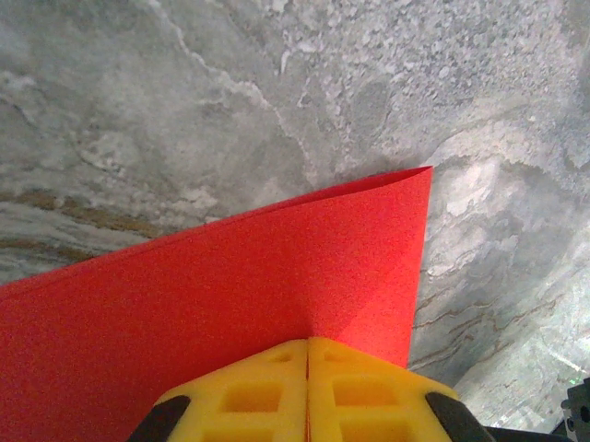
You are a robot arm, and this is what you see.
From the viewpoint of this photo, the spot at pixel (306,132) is 70 mm away.
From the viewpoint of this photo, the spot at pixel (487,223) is 121 mm away.
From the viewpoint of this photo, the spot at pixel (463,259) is 121 mm away.
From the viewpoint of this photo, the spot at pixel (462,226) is 113 mm away.
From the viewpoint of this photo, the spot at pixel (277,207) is 73 mm away.
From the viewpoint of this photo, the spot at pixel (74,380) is 62 mm away.
